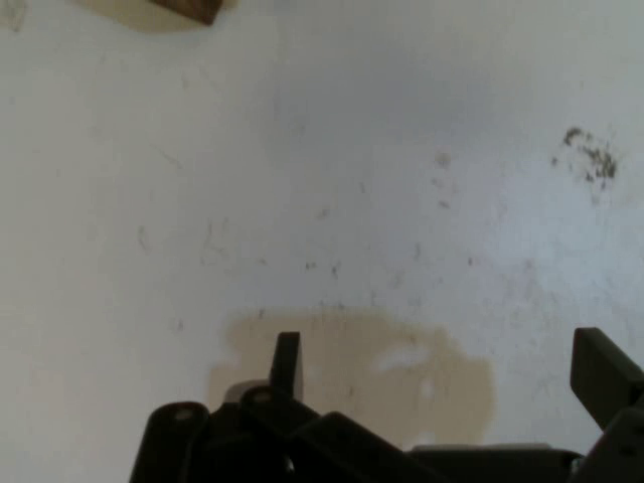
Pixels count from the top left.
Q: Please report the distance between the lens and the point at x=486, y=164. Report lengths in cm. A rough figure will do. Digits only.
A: 36
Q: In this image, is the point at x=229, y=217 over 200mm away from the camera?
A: Yes
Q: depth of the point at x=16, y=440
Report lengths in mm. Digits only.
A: 404
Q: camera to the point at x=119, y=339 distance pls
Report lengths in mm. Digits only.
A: 394
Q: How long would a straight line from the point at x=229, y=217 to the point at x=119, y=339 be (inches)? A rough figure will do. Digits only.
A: 4
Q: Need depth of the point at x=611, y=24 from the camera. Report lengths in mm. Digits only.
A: 350
